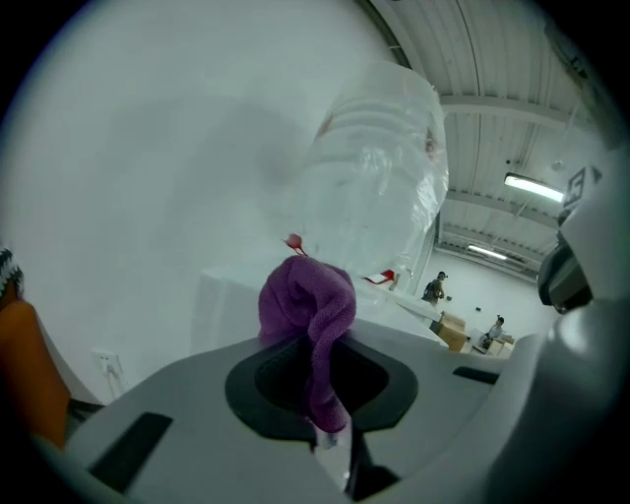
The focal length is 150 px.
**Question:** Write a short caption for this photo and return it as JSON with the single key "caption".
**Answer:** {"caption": "A purple cloth at a robot gripper, with a large clear plastic object behind it in a white-walled room"}

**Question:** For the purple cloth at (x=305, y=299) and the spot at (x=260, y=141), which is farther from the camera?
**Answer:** The spot at (x=260, y=141) is more distant.

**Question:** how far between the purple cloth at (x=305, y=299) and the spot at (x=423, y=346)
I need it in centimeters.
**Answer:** About 14.4cm apart.

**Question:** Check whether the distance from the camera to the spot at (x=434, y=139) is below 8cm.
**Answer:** No.

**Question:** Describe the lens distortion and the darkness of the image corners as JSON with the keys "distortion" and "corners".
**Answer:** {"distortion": "strong fisheye curvature", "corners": "dark, nearly black"}

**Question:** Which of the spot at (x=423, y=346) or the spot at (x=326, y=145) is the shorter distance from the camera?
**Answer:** The spot at (x=423, y=346) is closest.

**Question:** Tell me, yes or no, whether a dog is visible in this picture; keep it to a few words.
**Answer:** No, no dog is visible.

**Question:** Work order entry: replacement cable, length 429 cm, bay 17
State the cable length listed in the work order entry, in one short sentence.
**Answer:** The listed cable length is 429 cm.

